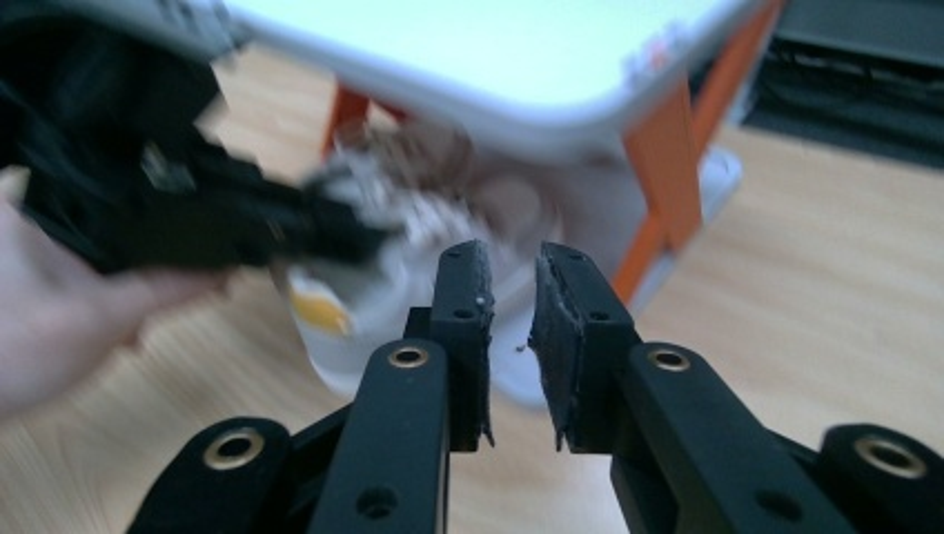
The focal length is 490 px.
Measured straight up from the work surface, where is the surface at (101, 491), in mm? 0mm
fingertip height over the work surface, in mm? 155mm
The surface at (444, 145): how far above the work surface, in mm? 76mm
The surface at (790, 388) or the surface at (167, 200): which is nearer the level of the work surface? The surface at (790, 388)
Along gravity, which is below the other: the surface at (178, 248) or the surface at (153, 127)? The surface at (178, 248)
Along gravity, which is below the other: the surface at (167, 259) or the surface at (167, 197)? The surface at (167, 259)
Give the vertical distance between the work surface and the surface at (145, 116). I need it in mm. 166mm
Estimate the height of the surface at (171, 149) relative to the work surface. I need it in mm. 151mm
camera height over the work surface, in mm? 244mm
